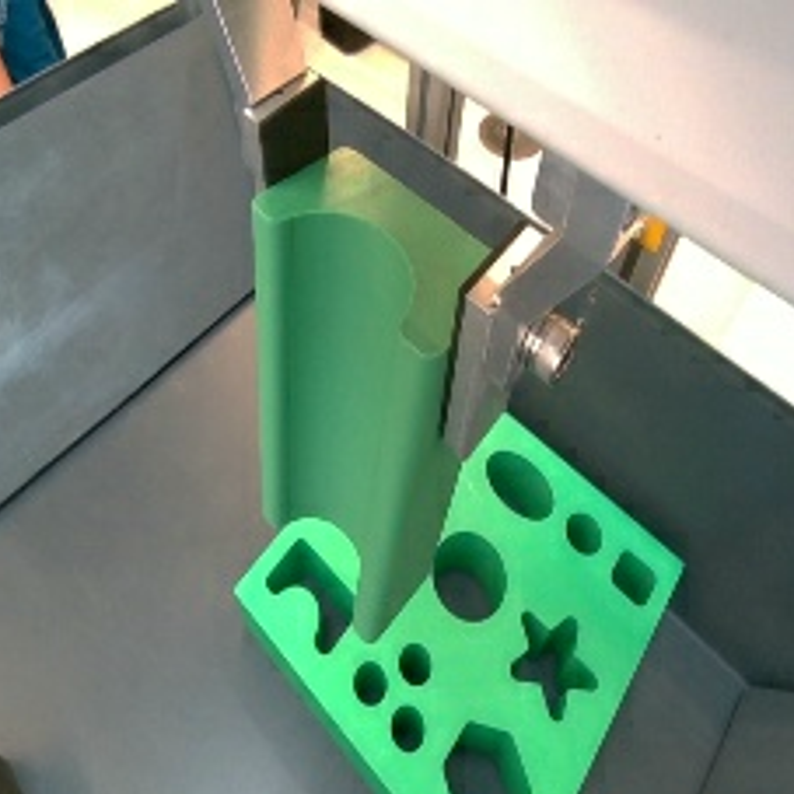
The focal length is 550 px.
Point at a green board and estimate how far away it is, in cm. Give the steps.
Pixel: (480, 715)
Endpoints: (350, 752), (643, 530)
Apparent size = sqrt((643 - 350)**2 + (752 - 530)**2) = 368 px
Physical size ~ 24.5 cm
Depth = focal length * physical size / apparent size = 550 * 24.5 / 368 = 36.6 cm
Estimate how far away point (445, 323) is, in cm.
11.6
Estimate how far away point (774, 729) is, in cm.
36.2
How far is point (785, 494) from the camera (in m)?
0.337
